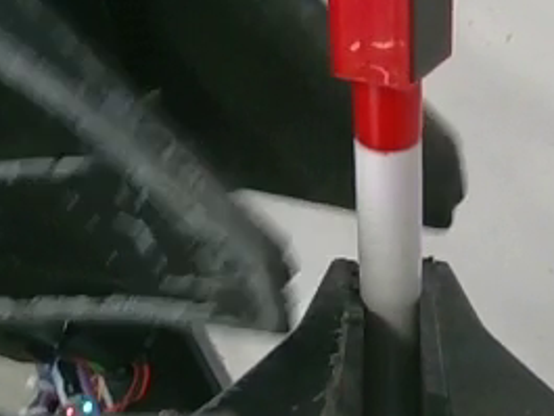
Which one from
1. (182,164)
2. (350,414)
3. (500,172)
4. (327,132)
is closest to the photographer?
(350,414)

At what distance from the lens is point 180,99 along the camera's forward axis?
6.82 inches

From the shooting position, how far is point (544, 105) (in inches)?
17.82

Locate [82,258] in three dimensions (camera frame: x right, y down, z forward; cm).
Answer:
(-2.9, 0.8, 13.1)

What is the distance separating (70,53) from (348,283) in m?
0.05

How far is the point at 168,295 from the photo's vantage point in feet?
0.39

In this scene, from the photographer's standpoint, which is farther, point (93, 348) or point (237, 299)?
point (93, 348)

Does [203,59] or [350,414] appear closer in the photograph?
[350,414]

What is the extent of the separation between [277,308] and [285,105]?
5.4 cm

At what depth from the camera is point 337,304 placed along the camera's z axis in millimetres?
118

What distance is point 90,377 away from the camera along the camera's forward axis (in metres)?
0.60

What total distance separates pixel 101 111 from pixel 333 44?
0.107ft

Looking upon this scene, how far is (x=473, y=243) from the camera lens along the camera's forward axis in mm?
445

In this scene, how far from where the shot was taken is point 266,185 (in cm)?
16.5

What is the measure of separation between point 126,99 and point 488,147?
380mm

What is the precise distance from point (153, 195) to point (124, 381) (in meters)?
0.47

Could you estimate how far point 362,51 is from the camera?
0.326ft

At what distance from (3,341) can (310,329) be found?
0.42m

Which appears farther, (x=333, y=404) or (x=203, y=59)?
(x=203, y=59)

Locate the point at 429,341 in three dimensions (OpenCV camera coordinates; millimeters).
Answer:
(19, 17, 101)

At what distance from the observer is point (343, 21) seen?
0.10m

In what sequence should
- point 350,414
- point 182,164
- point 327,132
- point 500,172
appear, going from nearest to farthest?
1. point 350,414
2. point 182,164
3. point 327,132
4. point 500,172

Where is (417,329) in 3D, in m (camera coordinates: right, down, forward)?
(0.021, 0.018, 0.120)
